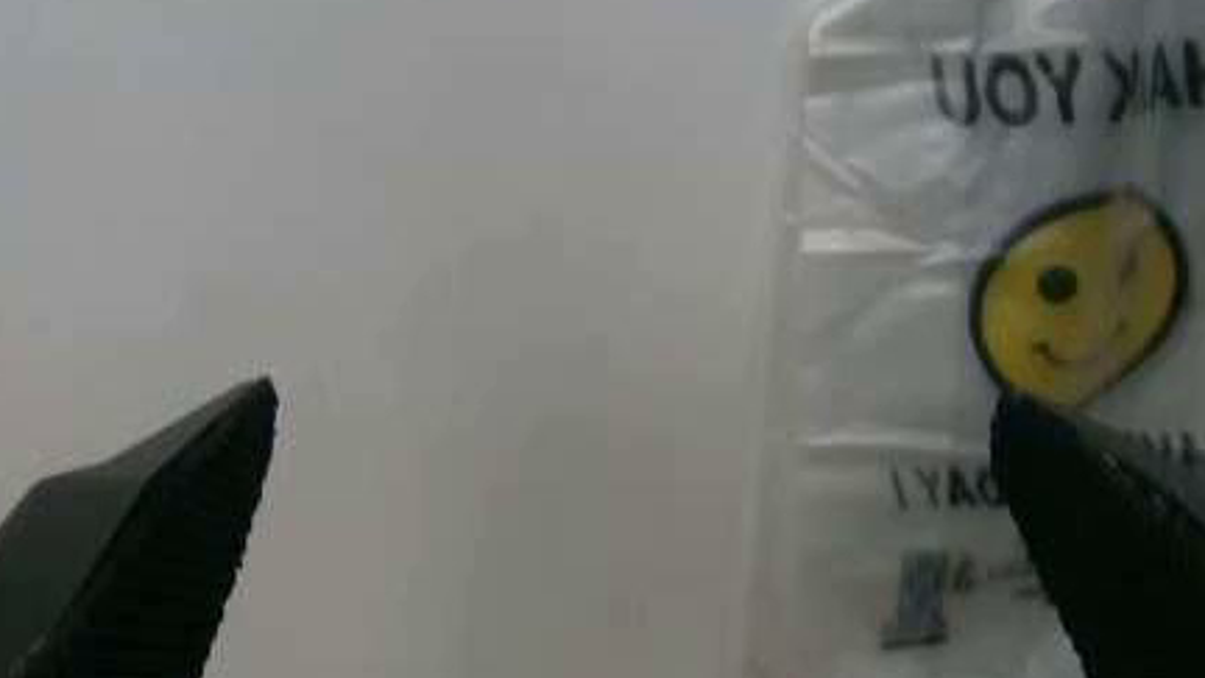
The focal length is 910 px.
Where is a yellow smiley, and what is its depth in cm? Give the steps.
Pixel: (1080, 294)
Opposite edges: (997, 377), (1161, 213)
Span in pixels = √((1161 − 997)² + (377 − 213)²) = 232 px
True span ≈ 10.9 cm
Distance from the camera = focal length × true span / span in pixels = 910 × 10.9 / 232 = 42.8 cm
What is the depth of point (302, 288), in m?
0.466
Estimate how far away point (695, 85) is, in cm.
44.8
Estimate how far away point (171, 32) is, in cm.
43.8
